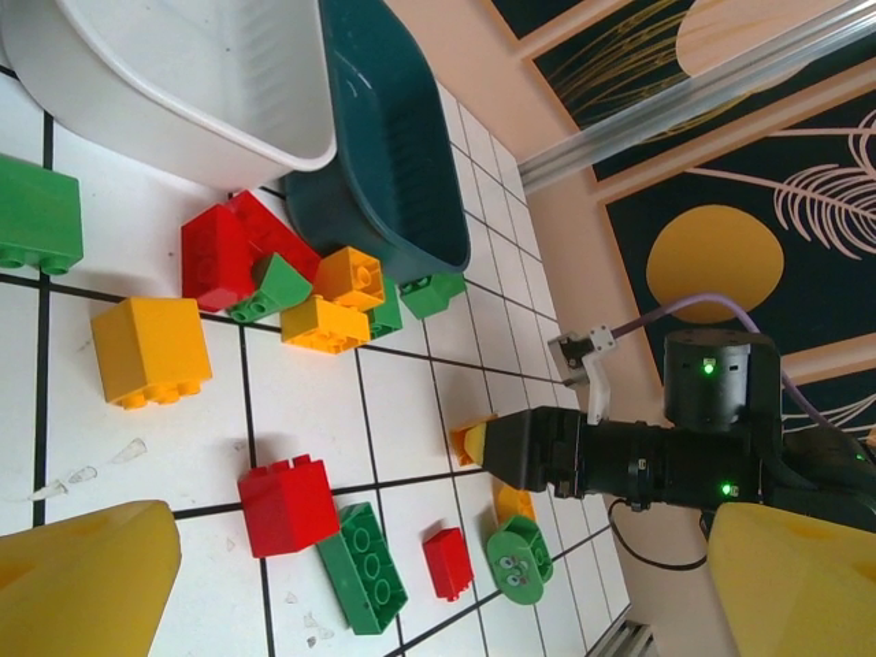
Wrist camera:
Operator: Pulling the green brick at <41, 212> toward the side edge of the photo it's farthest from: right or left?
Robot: right
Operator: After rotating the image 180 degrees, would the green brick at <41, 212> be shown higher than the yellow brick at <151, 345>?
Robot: no
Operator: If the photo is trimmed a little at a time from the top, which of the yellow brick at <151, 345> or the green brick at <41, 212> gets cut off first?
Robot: the green brick
